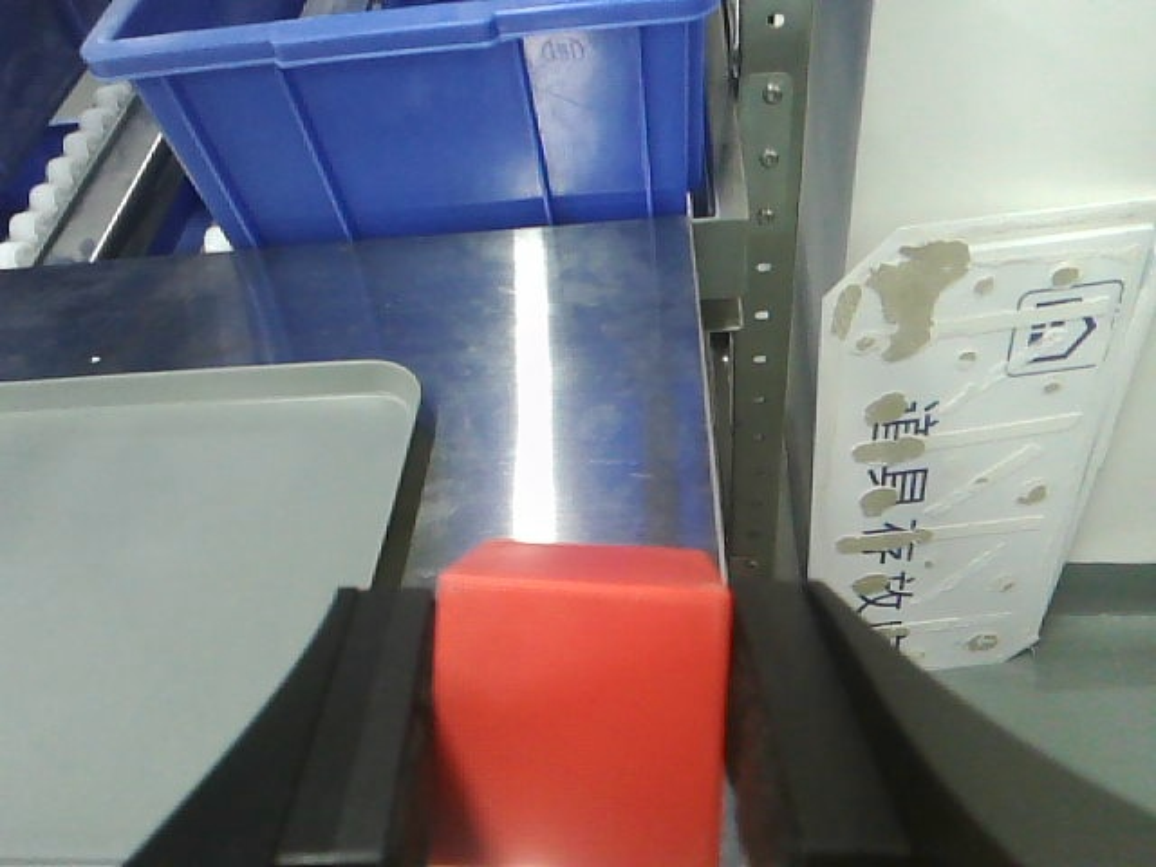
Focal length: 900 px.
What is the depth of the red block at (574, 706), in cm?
9.9
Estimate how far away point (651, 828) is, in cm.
10.0
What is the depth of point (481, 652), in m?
0.100
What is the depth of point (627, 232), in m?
0.561
